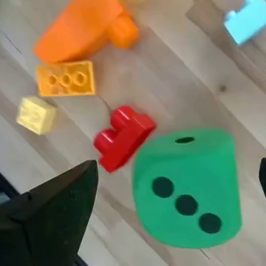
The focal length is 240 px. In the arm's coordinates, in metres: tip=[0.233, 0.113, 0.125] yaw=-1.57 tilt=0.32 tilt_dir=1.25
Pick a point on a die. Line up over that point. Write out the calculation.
Die: pixel (184, 187)
Where the gripper would land: (214, 116)
Offset right in the picture ≈ -0.011 m
Offset up in the picture ≈ -0.038 m
Picture right, in the arm's axes = (cos(yaw), sin(yaw)) = (cos(-1.57), sin(-1.57)) = (0.001, -1.000)
Picture up, in the arm's axes = (-sin(yaw), cos(yaw)) = (1.000, 0.001)
Move = offset right × picture right + offset up × picture up = -0.011 × (0.001, -1.000) + (-0.038) × (1.000, 0.001) = (-0.038, 0.011) m
Goal = tip + move = (0.233, 0.113) + (-0.038, 0.011) = (0.195, 0.124) m
Distance to move = √((-0.038)² + 0.011²) = 0.040 m
Lined up already (within 0.02 m)? 0.040 ≥ 0.02, so no
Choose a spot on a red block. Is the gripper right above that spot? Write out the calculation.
Red block: pixel (123, 137)
Where the gripper would land: (214, 116)
Offset right in the picture ≈ -0.081 m
Offset up in the picture ≈ -0.018 m
Picture right, in the arm's axes = (cos(yaw), sin(yaw)) = (cos(-1.57), sin(-1.57)) = (0.001, -1.000)
Picture up, in the arm's axes = (-sin(yaw), cos(yaw)) = (1.000, 0.001)
Move = offset right × picture right + offset up × picture up = -0.081 × (0.001, -1.000) + (-0.018) × (1.000, 0.001) = (-0.018, 0.081) m
Goal = tip + move = (0.233, 0.113) + (-0.018, 0.081) = (0.215, 0.194) m
Distance to move = √((-0.018)² + 0.081²) = 0.083 m
Lined up (within 0.02 m)? 0.083 ≥ 0.02, so no
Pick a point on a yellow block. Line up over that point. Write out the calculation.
Yellow block: pixel (36, 117)
Where the gripper would land: (214, 116)
Offset right in the picture ≈ -0.189 m
Offset up in the picture ≈ -0.007 m
Picture right, in the arm's axes = (cos(yaw), sin(yaw)) = (cos(-1.57), sin(-1.57)) = (0.001, -1.000)
Picture up, in the arm's axes = (-sin(yaw), cos(yaw)) = (1.000, 0.001)
Move = offset right × picture right + offset up × picture up = -0.189 × (0.001, -1.000) + (-0.007) × (1.000, 0.001) = (-0.007, 0.189) m
Goal = tip + move = (0.233, 0.113) + (-0.007, 0.189) = (0.226, 0.302) m
Distance to move = √((-0.007)² + 0.189²) = 0.189 m
Lined up already (within 0.02 m)? 0.189 ≥ 0.02, so no
